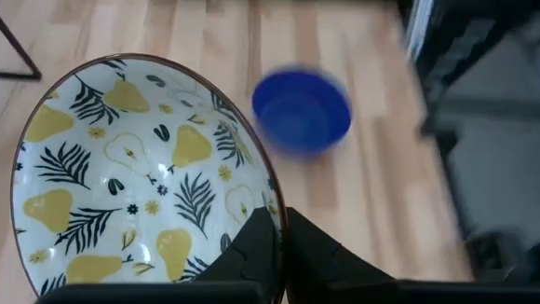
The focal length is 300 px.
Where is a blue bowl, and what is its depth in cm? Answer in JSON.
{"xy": [300, 105], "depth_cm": 41.5}
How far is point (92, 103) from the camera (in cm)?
13.7
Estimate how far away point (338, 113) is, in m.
0.383
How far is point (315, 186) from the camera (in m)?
0.371
